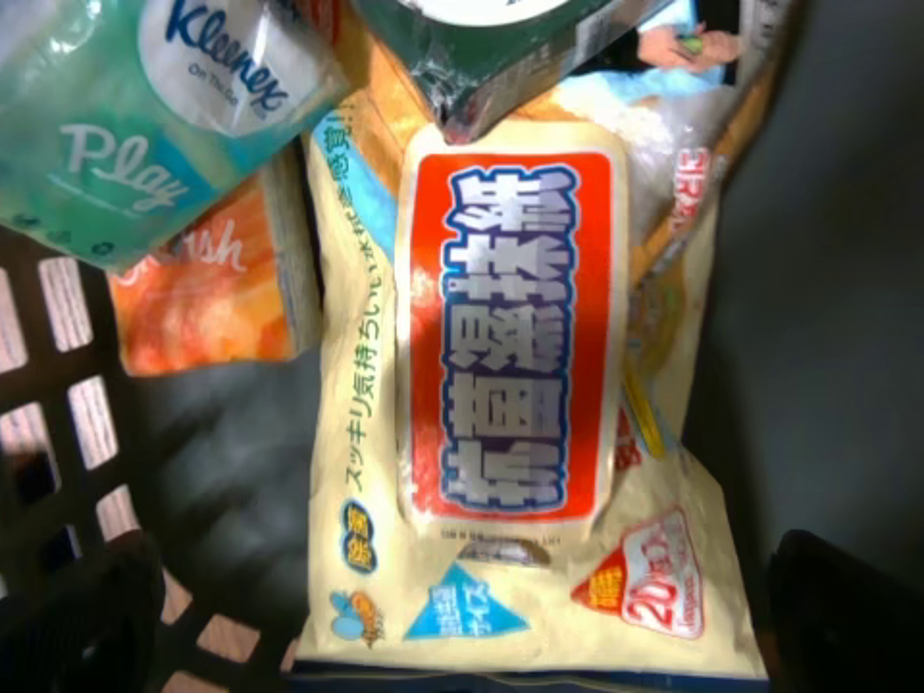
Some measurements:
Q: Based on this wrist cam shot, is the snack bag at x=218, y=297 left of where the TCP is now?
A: yep
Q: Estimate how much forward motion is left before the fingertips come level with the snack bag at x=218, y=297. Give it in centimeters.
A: around 8 centimeters
